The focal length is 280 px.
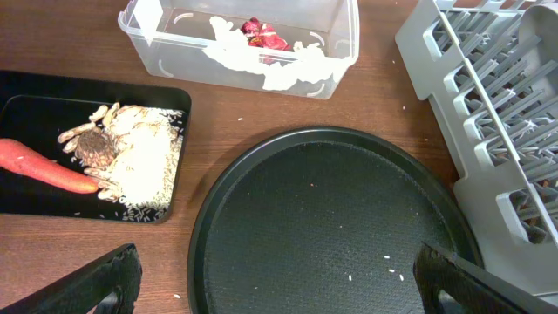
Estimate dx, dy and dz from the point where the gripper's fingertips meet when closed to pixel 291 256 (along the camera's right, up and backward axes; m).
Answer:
(0.015, -0.087, -0.249)

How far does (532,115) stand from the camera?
0.425 meters

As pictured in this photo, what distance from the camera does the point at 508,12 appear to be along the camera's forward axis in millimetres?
465

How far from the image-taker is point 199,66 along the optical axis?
40.0 centimetres

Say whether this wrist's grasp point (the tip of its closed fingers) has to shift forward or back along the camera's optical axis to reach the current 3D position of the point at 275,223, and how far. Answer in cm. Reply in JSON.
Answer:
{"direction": "forward", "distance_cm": 26.3}

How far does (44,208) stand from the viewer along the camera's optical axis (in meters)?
0.331

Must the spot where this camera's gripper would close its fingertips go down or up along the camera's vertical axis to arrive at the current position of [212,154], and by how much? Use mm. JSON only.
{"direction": "up", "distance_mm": 37}

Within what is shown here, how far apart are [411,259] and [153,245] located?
321 millimetres

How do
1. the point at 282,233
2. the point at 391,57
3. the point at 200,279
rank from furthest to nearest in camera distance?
the point at 391,57, the point at 282,233, the point at 200,279

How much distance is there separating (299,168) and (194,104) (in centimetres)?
18.3

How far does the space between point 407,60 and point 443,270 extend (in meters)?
0.507

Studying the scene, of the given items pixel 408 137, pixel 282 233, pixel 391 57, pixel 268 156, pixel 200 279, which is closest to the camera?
pixel 200 279

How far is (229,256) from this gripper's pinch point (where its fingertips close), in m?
0.260

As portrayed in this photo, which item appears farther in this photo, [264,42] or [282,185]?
[264,42]

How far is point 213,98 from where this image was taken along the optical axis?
43.2cm

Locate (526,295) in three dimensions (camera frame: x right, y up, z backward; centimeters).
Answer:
(5.3, -3.0, -6.1)

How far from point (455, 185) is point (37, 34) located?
68.5cm

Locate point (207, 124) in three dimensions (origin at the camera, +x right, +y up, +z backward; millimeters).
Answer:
(-106, 48, -411)

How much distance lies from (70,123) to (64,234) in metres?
0.152

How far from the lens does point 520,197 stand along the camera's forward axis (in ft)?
1.143

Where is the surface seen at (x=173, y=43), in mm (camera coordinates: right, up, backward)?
(-137, 147, -362)

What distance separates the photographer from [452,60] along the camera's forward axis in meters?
0.412

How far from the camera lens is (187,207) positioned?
35.6 cm

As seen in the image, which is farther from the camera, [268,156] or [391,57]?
[391,57]

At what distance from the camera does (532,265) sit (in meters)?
0.312

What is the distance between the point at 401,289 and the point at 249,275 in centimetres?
18.6

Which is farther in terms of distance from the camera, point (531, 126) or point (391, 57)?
point (391, 57)
